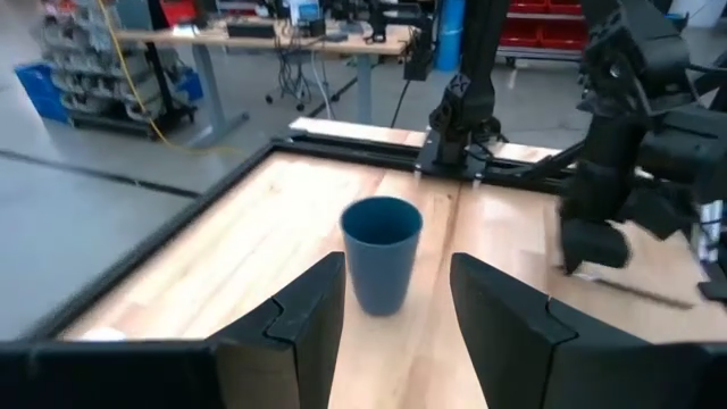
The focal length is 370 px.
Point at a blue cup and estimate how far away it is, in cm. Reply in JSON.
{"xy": [381, 252], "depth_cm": 36.1}
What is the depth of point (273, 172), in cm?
73.3
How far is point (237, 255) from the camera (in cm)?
53.7
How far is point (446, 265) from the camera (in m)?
0.515
